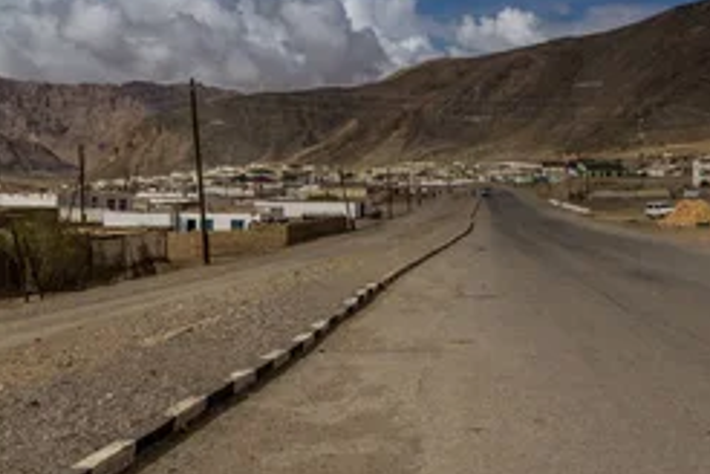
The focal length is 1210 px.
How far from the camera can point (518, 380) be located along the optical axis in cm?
1188

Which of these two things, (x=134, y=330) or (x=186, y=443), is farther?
(x=134, y=330)

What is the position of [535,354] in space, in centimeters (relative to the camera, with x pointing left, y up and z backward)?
(-211, -137, -1403)

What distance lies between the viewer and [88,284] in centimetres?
4662

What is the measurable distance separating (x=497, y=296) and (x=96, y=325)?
7.91 m

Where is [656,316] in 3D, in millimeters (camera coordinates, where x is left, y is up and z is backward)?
(-4731, -1251, -18652)

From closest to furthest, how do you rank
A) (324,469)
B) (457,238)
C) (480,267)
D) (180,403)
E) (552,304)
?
(324,469) < (180,403) < (552,304) < (480,267) < (457,238)

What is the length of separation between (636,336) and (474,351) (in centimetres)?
258

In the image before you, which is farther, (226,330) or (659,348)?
(226,330)

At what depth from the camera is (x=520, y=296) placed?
23.2 meters

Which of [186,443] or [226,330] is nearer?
[186,443]

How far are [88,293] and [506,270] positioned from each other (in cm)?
1653

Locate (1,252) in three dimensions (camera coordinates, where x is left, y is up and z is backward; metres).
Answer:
(12.64, -0.56, -44.71)

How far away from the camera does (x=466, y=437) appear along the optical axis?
8.91 meters

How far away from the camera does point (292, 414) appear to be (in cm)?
1025

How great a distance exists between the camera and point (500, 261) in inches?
1416

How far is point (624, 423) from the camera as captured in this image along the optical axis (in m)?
9.28

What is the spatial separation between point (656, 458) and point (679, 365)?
4.98 meters

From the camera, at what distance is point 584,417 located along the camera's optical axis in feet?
31.4

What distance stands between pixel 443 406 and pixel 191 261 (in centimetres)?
4688

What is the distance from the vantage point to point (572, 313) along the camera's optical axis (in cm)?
1930

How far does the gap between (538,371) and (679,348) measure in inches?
107

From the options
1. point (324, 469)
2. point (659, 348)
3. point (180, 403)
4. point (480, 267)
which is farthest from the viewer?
point (480, 267)
